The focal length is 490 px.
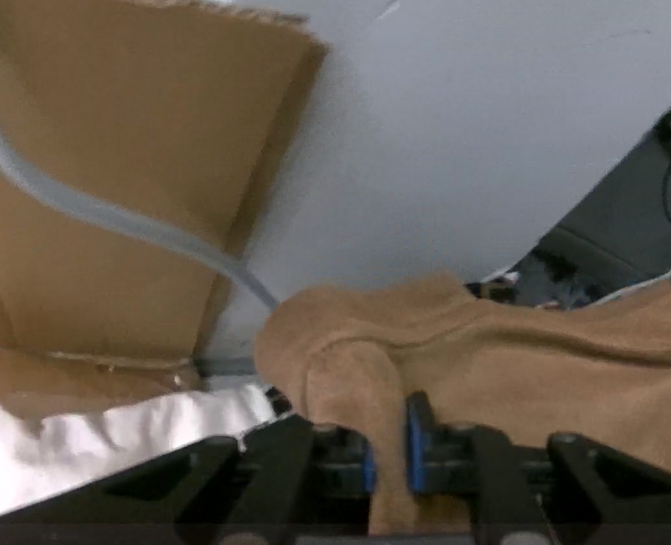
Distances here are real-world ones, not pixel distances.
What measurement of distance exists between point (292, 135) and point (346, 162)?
0.045m

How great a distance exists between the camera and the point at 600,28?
19.0 centimetres

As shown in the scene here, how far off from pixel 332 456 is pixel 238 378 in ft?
0.675

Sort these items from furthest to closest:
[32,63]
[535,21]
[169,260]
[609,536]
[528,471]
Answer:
[169,260], [535,21], [32,63], [528,471], [609,536]

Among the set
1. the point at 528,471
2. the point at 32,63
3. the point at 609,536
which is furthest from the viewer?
the point at 32,63

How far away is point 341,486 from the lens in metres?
0.096

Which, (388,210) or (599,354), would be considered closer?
(599,354)

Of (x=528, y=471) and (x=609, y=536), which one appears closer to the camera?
(x=609, y=536)

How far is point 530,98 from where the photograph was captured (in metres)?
0.219

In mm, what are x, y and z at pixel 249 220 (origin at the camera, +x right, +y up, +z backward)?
(-39, 24, -218)

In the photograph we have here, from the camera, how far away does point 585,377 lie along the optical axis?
8.11 inches

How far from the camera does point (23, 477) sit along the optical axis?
0.628ft

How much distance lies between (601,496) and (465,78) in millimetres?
187

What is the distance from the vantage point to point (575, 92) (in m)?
0.221

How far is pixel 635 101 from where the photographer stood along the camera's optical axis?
0.233m

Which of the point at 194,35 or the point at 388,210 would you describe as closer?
the point at 194,35

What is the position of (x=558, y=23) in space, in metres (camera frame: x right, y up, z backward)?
(0.101, 0.118, -0.185)

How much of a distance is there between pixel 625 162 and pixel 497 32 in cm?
39.3

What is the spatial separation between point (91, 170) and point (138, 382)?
14.0 centimetres

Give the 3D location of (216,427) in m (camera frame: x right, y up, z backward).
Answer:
(-0.070, -0.088, -0.261)

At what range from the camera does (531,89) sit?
0.214 m

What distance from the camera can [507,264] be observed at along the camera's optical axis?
0.339 metres

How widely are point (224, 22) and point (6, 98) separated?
3.41 inches
